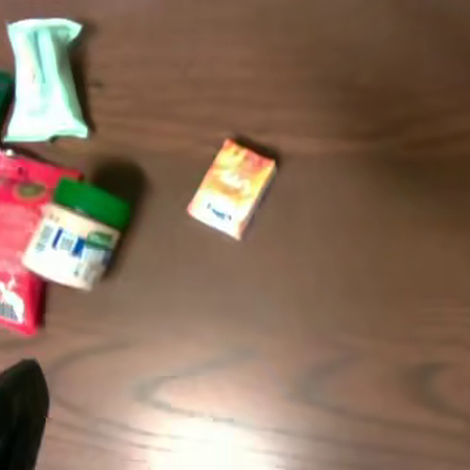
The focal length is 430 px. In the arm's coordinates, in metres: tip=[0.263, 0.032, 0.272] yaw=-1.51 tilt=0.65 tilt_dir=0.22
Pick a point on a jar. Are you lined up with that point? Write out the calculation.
Jar: pixel (75, 235)
Where the gripper would land if it went straight down: (289, 342)
Error right in the picture: about -0.169 m
Error up in the picture: about 0.083 m
Picture right, in the arm's axes = (cos(yaw), sin(yaw)) = (cos(-1.51), sin(-1.51)) = (0.061, -0.998)
Picture up, in the arm's axes = (-sin(yaw), cos(yaw)) = (0.998, 0.061)
Move = error right * picture right + error up * picture up = -0.169 * (0.061, -0.998) + 0.083 * (0.998, 0.061) = (0.073, 0.174) m
Goal = tip + move = (0.263, 0.032) + (0.073, 0.174) = (0.336, 0.206) m
Distance to move = sqrt(0.073^2 + 0.174^2) = 0.189 m
Lined up (within 0.02 m)? 0.189 >= 0.02, so no
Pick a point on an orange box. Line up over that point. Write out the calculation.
Orange box: pixel (233, 187)
Where the gripper would land if it went straight down: (289, 342)
Error right in the picture: about -0.046 m
Error up in the picture: about 0.131 m
Picture right, in the arm's axes = (cos(yaw), sin(yaw)) = (cos(-1.51), sin(-1.51)) = (0.061, -0.998)
Picture up, in the arm's axes = (-sin(yaw), cos(yaw)) = (0.998, 0.061)
Move = error right * picture right + error up * picture up = -0.046 * (0.061, -0.998) + 0.131 * (0.998, 0.061) = (0.128, 0.054) m
Goal = tip + move = (0.263, 0.032) + (0.128, 0.054) = (0.391, 0.086) m
Distance to move = sqrt(0.128^2 + 0.054^2) = 0.139 m
Lined up before the move (within 0.02 m)? 0.139 >= 0.02, so no
